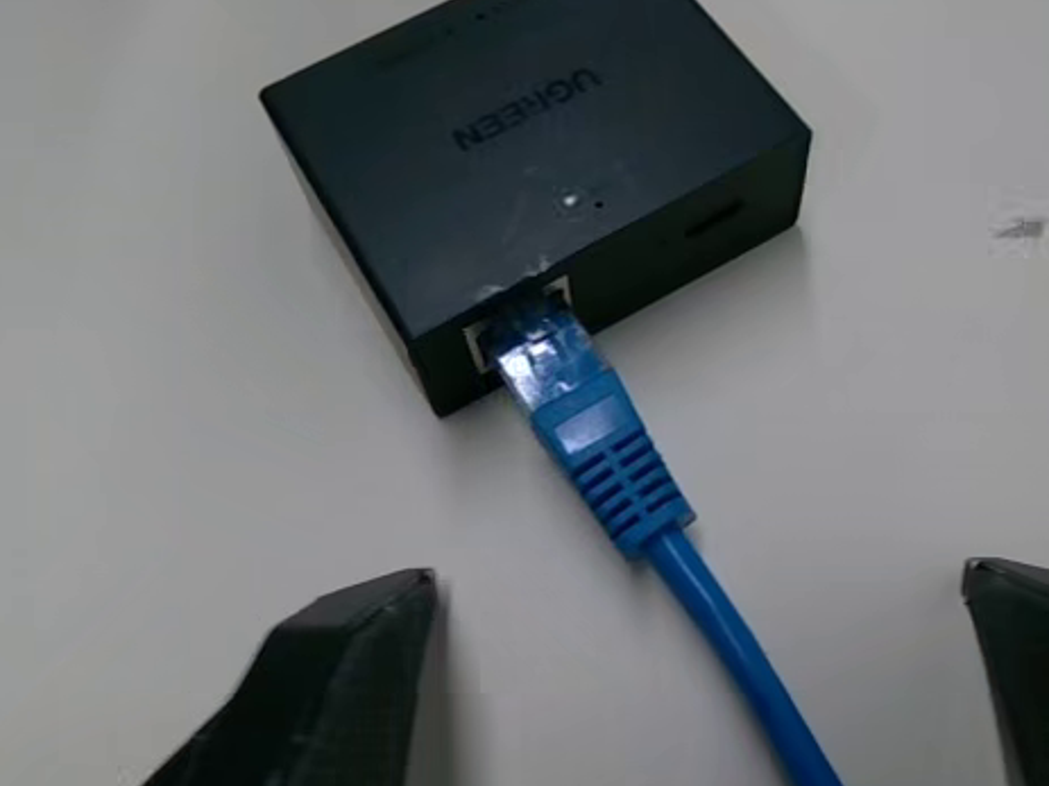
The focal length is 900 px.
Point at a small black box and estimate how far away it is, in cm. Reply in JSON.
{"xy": [563, 127], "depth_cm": 10.9}
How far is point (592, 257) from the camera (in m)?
0.11
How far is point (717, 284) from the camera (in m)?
0.12
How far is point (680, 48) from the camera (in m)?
0.11
